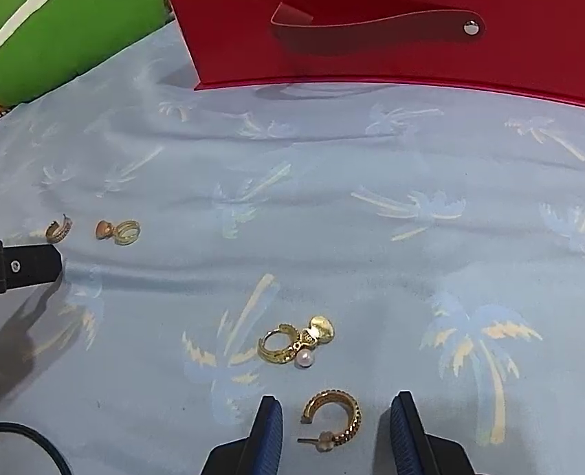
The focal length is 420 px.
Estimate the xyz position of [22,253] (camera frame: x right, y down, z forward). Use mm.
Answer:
(-124, 2, 168)

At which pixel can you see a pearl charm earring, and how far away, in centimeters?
[296, 342], 14.3 centimeters

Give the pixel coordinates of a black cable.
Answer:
(2,428)

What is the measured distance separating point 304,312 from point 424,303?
0.043 metres

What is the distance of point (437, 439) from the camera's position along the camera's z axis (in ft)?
0.286

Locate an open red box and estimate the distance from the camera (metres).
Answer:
(395, 25), 0.244 metres

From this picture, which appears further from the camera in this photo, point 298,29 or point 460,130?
point 298,29

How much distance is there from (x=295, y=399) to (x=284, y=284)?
49mm

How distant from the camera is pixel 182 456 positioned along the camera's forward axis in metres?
0.121

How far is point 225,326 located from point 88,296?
0.079m

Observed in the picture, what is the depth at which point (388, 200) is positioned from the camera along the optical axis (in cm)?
19.1

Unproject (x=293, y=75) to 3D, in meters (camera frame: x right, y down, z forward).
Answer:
(-0.001, -0.129, 0.323)

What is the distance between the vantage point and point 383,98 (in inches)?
10.74

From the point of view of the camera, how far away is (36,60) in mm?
511

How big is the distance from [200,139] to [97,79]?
1.028 feet

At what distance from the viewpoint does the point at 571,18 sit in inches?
8.03

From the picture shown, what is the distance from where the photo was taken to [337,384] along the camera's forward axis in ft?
0.425

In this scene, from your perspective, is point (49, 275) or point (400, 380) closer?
point (400, 380)

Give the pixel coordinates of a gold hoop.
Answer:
[334, 416]

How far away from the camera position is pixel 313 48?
0.270 metres

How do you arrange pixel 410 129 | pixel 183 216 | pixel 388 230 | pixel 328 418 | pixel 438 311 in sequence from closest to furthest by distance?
1. pixel 328 418
2. pixel 438 311
3. pixel 388 230
4. pixel 183 216
5. pixel 410 129
